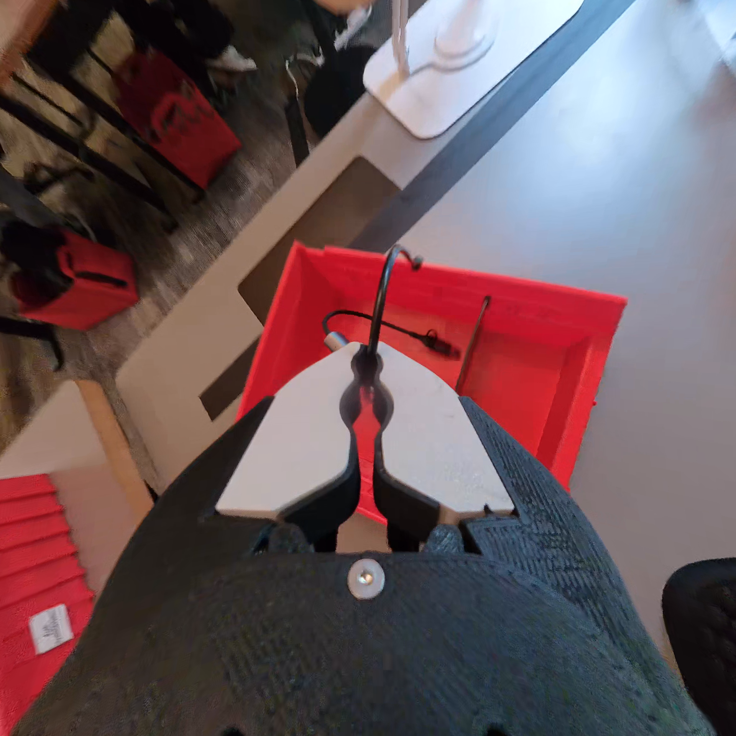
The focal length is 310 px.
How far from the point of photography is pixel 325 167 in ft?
1.42

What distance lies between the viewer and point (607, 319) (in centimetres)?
23.8

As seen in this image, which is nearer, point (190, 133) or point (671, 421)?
point (671, 421)

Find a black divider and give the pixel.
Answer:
[472, 342]

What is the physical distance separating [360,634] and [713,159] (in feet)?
1.54

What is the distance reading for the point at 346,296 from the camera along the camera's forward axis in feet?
1.28

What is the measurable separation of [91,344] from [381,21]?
2084 mm

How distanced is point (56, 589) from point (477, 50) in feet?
2.73

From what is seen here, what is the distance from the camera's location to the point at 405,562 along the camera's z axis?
52mm

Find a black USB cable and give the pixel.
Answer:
[380, 297]

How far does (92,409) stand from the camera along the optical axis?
17.99 inches

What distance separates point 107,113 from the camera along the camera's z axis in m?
1.28

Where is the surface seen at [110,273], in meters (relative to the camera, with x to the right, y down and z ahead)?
(-1.230, -0.451, 1.474)

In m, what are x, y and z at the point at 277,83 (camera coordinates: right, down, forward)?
(-0.424, -1.337, 1.451)

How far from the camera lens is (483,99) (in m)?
0.37

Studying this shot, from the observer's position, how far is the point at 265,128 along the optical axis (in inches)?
56.83

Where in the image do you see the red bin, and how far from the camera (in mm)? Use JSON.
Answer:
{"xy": [557, 358], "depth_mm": 310}

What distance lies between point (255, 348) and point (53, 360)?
205.2cm

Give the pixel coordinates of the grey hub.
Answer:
[335, 341]

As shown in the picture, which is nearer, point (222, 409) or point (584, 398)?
point (584, 398)

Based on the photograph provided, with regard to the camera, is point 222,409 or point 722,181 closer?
point 722,181
